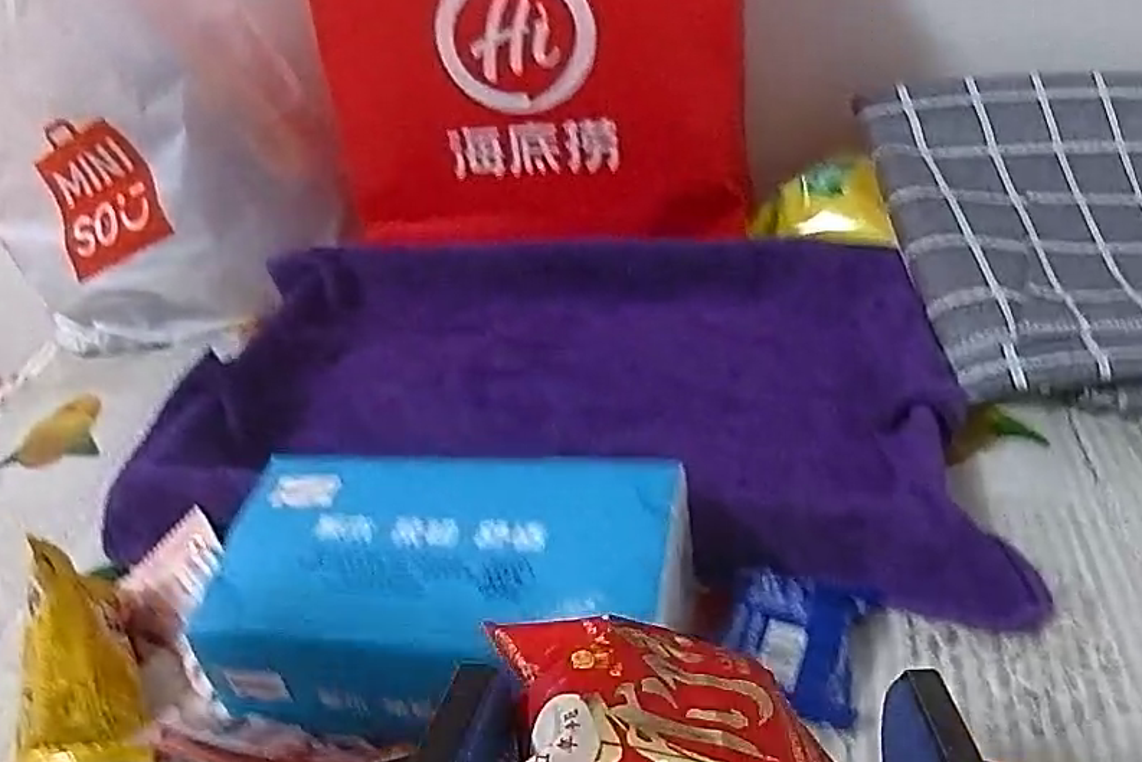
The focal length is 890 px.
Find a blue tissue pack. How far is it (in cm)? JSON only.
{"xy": [365, 576], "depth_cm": 25.5}
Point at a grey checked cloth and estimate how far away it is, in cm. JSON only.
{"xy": [1109, 238], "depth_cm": 44.3}
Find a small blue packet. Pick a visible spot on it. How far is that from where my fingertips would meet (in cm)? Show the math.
Where the fingertips would meet: pixel (707, 707), depth ≈ 12.9 cm
Small blue packet: pixel (789, 622), depth ≈ 28.5 cm
Ahead = object depth - fingertip depth = 28.5 - 12.9 = 15.6 cm
Right of the fingertips ≈ 2.8 cm
Down from the fingertips ≈ 1.6 cm
Straight-line distance = √(ahead² + right² + down²) = √(15.6² + 2.8² + 1.6²) = 15.9 cm
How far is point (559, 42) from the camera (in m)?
0.410
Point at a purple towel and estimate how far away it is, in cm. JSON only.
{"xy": [789, 369], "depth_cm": 42.5}
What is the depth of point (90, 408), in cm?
44.6
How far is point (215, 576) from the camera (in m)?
0.261
